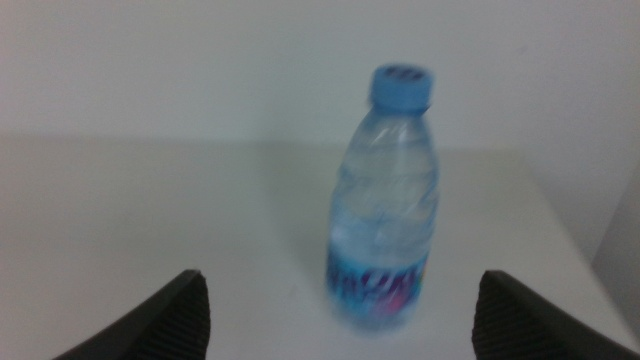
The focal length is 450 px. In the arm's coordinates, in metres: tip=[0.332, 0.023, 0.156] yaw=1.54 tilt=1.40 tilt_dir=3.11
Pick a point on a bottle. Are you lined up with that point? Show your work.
Bottle: at (385, 200)
Spot straight below the gripper: below the image
Gap right in the image: about 0.028 m
Gap up in the image: about 0.118 m
Image right, in the arm's axes = (cos(yaw), sin(yaw)) = (cos(1.54), sin(1.54)) = (0.031, 1.000)
Image up, in the arm's axes = (-sin(yaw), cos(yaw)) = (-1.000, 0.031)
Move = gap right * image right + gap up * image up = 0.028 * (0.031, 1.000) + 0.118 * (-1.000, 0.031) = (-0.117, 0.032) m
Target = tip + move = (0.332, 0.023) + (-0.117, 0.032) = (0.215, 0.055) m
Distance to move = sqrt((-0.117)^2 + 0.032^2) = 0.121 m
Lined up (within 0.02 m)? 0.121 >= 0.02, so no
